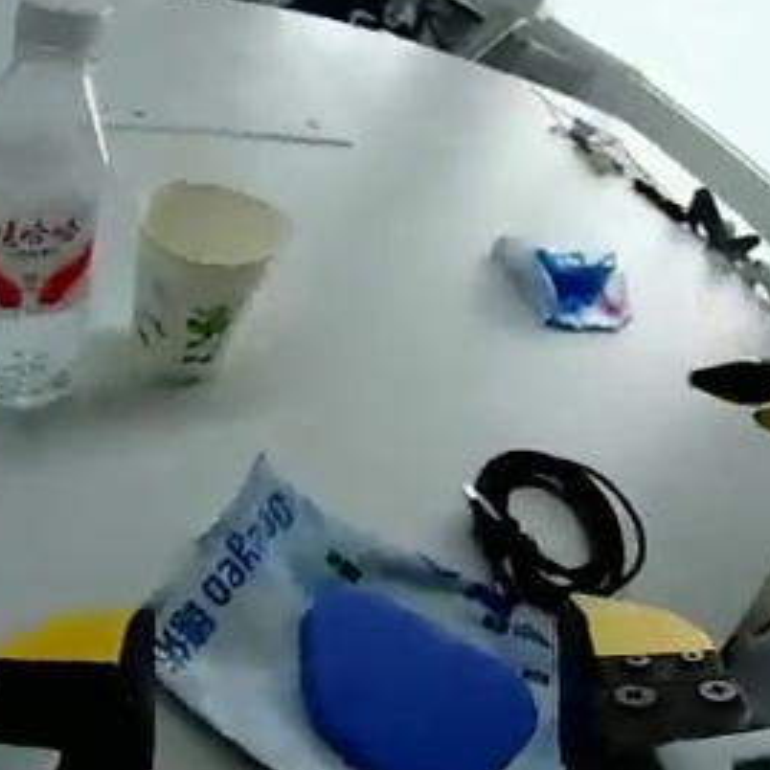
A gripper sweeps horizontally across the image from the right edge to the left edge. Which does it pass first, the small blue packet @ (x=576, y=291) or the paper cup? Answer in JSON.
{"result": "the small blue packet"}

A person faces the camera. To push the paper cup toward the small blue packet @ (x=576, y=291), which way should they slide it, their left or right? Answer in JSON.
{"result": "left"}

